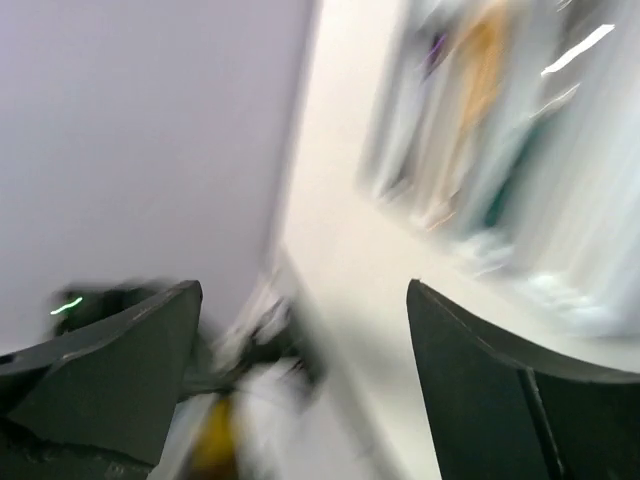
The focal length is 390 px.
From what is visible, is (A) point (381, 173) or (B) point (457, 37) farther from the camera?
(A) point (381, 173)

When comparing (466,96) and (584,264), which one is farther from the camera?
(466,96)

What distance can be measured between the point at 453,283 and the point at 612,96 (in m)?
0.212

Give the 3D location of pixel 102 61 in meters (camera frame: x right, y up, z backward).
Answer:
(-0.426, 0.361, -0.757)

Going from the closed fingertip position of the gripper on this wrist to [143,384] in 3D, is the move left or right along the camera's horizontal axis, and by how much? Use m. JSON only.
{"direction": "left", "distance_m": 0.040}

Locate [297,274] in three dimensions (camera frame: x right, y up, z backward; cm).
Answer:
(-4.6, -5.8, -79.8)

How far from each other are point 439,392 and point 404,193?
15.66 inches

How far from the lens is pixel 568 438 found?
2.26 inches

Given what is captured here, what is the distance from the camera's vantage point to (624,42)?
0.895ft

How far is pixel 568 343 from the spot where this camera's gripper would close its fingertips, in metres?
0.260

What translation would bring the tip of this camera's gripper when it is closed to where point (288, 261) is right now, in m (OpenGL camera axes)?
(-0.062, -0.017, -0.697)

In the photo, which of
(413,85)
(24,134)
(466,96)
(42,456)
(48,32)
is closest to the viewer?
(42,456)

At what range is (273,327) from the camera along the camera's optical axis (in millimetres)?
865

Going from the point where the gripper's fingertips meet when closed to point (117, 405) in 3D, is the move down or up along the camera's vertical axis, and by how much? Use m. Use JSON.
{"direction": "down", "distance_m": 0.020}

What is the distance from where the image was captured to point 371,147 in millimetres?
564

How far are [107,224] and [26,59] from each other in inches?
13.66

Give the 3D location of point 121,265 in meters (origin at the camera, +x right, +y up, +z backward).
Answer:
(-0.480, -0.047, -0.939)

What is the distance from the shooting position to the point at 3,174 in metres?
0.773

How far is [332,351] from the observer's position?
65.2 cm

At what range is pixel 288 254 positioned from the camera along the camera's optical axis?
0.848 meters

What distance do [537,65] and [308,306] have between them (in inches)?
21.21

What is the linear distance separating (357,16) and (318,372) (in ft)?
1.959

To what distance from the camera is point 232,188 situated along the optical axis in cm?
96.2

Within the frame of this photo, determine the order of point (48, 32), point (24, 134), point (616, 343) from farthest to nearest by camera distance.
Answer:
1. point (24, 134)
2. point (48, 32)
3. point (616, 343)

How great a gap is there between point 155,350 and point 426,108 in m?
0.430

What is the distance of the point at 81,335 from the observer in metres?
0.090
